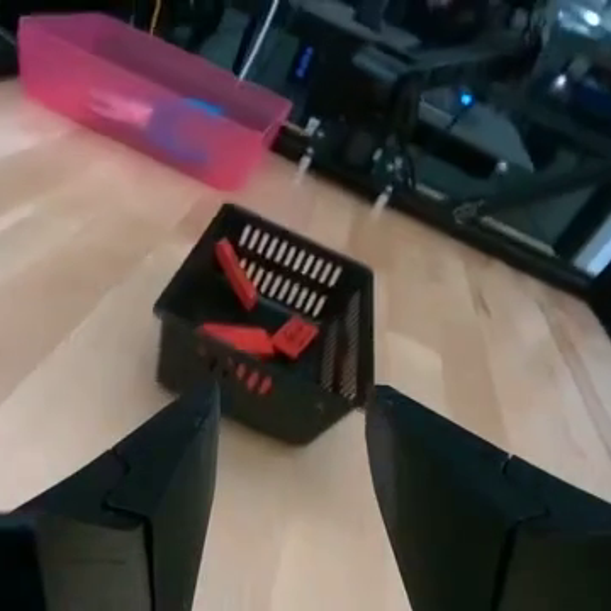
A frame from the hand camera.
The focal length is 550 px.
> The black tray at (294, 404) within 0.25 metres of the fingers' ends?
Yes.
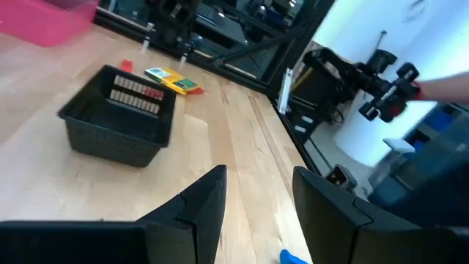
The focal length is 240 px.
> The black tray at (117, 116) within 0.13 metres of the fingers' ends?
No.
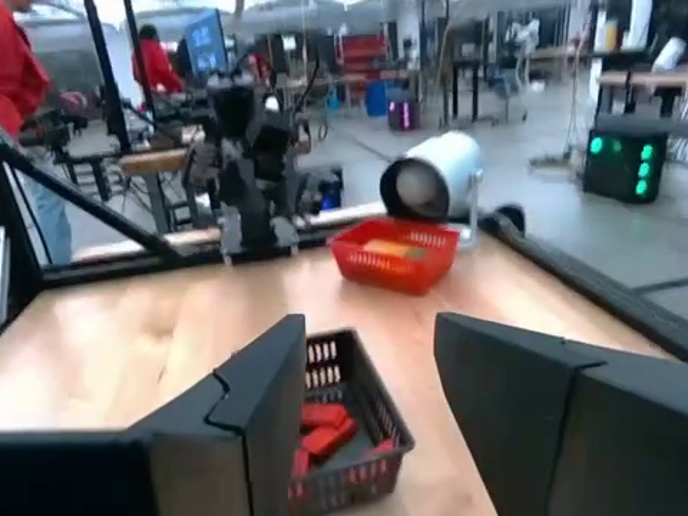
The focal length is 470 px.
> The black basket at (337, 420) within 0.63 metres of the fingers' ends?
Yes.
